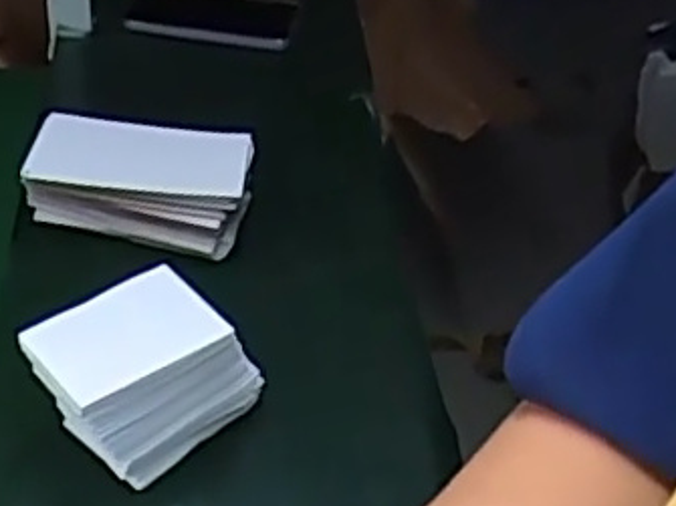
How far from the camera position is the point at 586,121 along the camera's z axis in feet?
6.81

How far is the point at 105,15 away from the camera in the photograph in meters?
1.05

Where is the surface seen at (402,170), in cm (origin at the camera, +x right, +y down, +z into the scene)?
(7.1, -9.8, 140.1)

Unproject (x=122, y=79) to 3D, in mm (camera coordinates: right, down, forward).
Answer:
(-201, -160, 1031)

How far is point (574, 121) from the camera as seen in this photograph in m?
2.05

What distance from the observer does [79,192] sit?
80.1cm

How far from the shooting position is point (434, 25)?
1.55 metres

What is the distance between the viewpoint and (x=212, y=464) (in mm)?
697

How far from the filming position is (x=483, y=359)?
5.587ft

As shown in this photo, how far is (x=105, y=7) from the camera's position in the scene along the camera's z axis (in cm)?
105.6

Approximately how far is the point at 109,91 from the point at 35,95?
0.227 ft

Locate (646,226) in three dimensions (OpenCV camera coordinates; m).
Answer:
(0.093, -0.007, 0.371)

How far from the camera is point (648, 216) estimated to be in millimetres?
371
